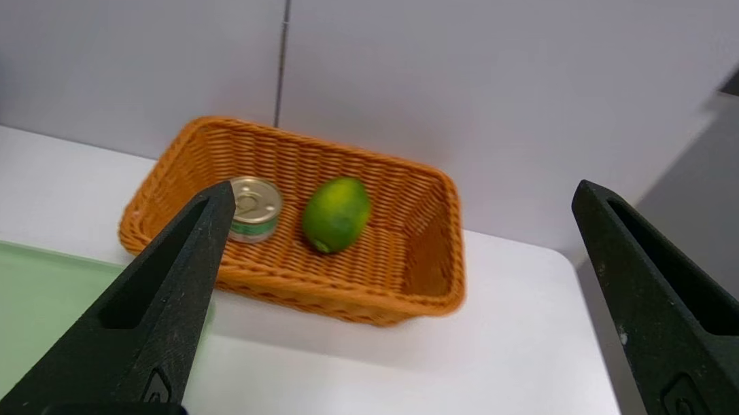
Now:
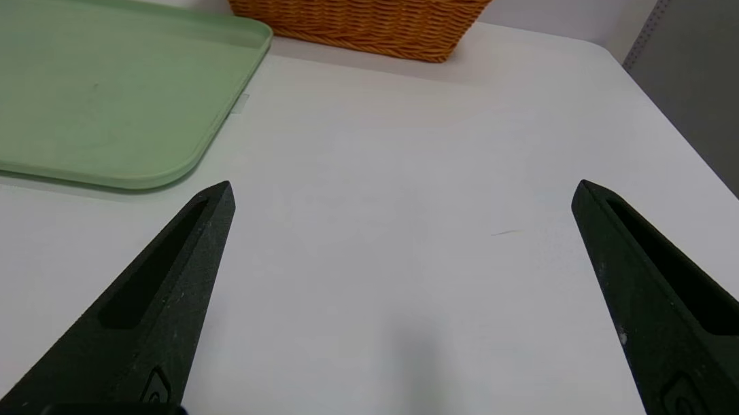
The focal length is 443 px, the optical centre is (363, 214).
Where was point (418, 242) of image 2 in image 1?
out of view
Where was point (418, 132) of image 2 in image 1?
out of view
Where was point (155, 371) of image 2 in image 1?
on the gripper
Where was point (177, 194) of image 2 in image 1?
out of view
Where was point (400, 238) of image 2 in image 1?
out of view
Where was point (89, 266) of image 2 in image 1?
out of view
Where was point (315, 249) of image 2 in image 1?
out of view
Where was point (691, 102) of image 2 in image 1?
hidden
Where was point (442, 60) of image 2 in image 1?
[395, 324]
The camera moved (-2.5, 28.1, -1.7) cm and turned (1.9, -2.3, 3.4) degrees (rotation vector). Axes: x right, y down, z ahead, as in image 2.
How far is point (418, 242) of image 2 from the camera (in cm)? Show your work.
Same point in image 1: out of view, so can't triangulate
Depth ≈ 25.7 cm
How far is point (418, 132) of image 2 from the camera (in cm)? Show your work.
Same point in image 1: out of view, so can't triangulate
Depth ≈ 34.7 cm
